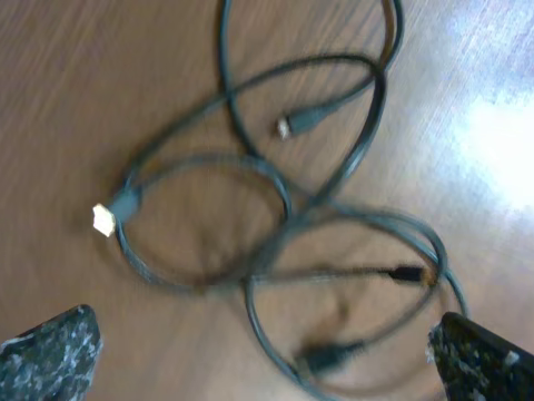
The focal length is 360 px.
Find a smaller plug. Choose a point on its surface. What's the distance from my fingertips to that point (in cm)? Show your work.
Where the fingertips would meet: pixel (270, 329), depth ≈ 9.5 cm
Smaller plug: pixel (322, 358), depth ≈ 25.8 cm
Ahead = object depth − fingertip depth = 25.8 − 9.5 = 16.3 cm
Right of the fingertips ≈ 3.5 cm
Down from the fingertips ≈ 7.9 cm
Distance = √(ahead² + right² + down²) = √(16.3² + 3.5² + 7.9²) = 18.4 cm
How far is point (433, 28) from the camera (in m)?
0.272
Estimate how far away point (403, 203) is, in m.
0.272
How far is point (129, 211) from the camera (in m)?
0.219
